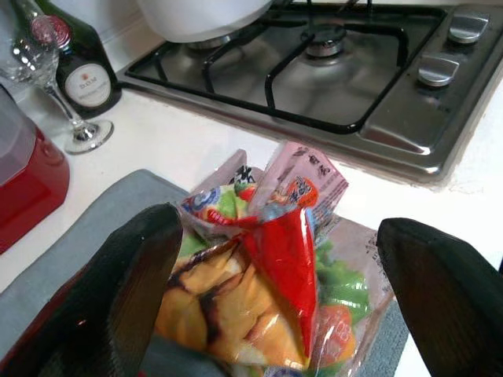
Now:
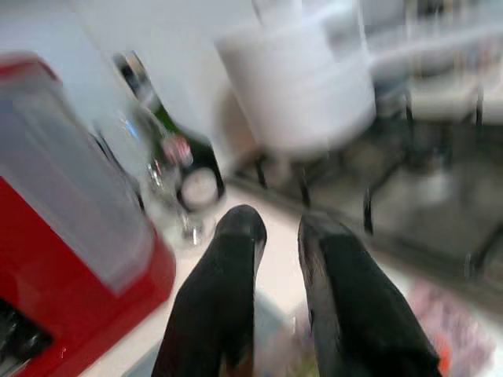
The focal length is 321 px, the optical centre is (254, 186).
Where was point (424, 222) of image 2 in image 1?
[318, 103]
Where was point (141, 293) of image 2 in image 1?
[30, 195]
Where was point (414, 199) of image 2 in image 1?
[311, 84]
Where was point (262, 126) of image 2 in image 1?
[155, 10]
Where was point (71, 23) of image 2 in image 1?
out of view
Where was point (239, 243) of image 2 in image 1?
on the gripper
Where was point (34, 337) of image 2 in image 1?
out of view
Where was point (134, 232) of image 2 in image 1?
[9, 128]
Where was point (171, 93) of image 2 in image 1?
out of view
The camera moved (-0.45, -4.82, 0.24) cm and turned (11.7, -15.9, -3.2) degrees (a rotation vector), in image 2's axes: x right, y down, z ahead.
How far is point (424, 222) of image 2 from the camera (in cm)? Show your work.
Same point in image 1: (318, 103)
Lens distortion: small
Corrected for the turn = (318, 103) rotated by (-11.7, 15.9, 3.2) degrees = (418, 172)
Shift in y = 172 − 222 = -50 px
Pixels from centre = 172 − 186 = -14 px
Depth = (focal length × move down − pixels from centre × move ahead) ÷ shift = (321 × (-4.82) − (-14) × 0.24) ÷ (-50) = (-1547.22 − (-3.36)) ÷ (-50) = -1543.86 ÷ (-50) = 30.9 cm
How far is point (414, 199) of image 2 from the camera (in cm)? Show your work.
Same point in image 1: (311, 84)
Lens distortion: small
Corrected for the turn = (311, 84) rotated by (-11.7, 15.9, 3.2) degrees = (410, 153)
Shift in y = 153 − 199 = -46 px
Pixels from centre = 153 − 186 = -33 px
Depth = (focal length × move down − pixels from centre × move ahead) ÷ shift = (321 × (-4.82) − (-33) × 0.24) ÷ (-46) = (-1547.22 − (-7.92)) ÷ (-46) = -1539.3 ÷ (-46) = 33.5 cm
